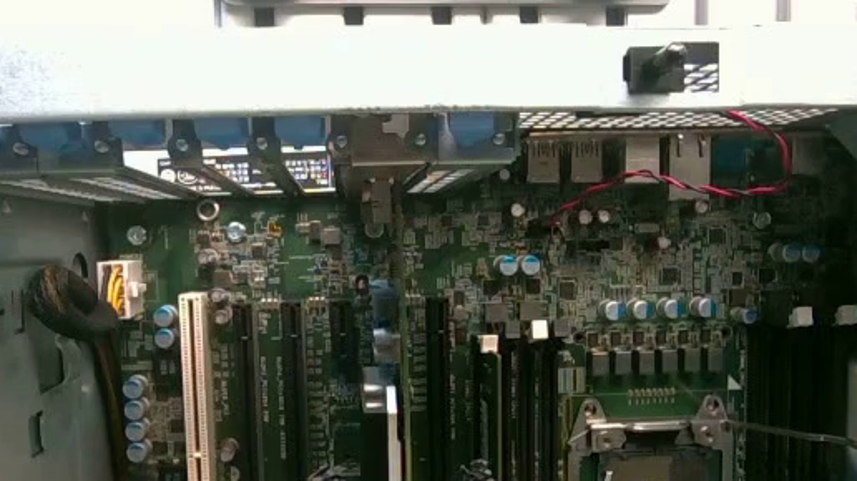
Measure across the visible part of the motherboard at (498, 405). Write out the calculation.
True span ~ 27.4 cm
Endpoints: (133, 466), (748, 364)
Apparent span = sqrt((748 - 133)**2 + (466 - 364)**2) = 623 px
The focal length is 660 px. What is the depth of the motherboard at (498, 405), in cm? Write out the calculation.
Depth = focal length * true span / apparent span = 660 * 27.4 / 623 = 29.0 cm
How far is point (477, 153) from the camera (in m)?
0.17
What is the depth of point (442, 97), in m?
0.13
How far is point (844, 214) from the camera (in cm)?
28.6
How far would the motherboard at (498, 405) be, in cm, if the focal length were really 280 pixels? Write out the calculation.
Depth = focal length * true span / apparent span = 280 * 27.4 / 623 = 12.3 cm
